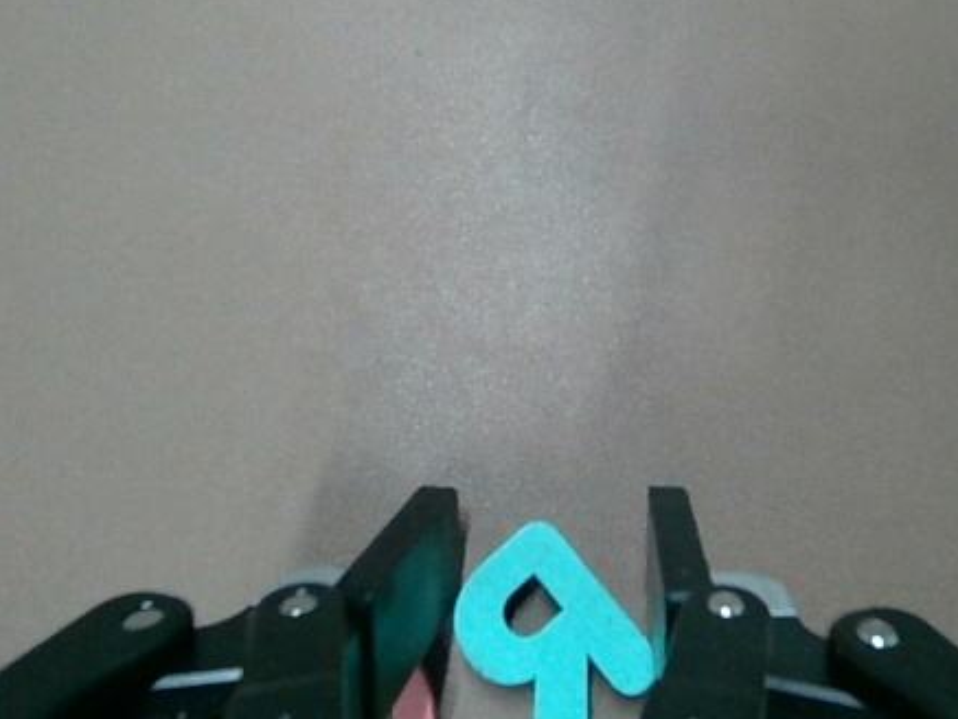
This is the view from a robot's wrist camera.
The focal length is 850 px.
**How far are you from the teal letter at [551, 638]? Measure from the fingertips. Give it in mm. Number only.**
19

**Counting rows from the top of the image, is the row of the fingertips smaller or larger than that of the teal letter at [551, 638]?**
smaller

